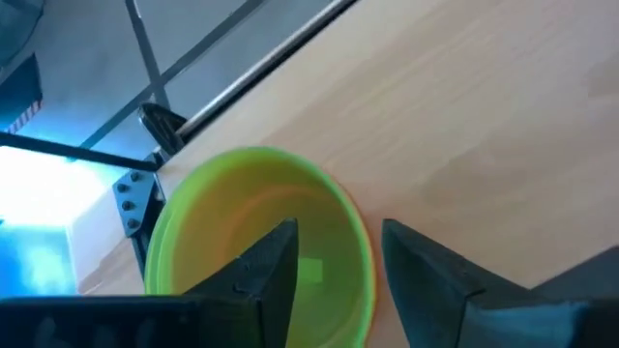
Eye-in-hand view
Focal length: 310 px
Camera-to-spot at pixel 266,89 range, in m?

0.22 m

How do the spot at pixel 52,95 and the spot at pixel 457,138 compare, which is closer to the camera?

the spot at pixel 457,138

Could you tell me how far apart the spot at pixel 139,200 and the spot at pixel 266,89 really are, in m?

0.16 m

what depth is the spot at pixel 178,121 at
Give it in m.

0.29 m

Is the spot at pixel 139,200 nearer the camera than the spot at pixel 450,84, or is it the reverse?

the spot at pixel 450,84

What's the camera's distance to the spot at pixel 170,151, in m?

0.26 m

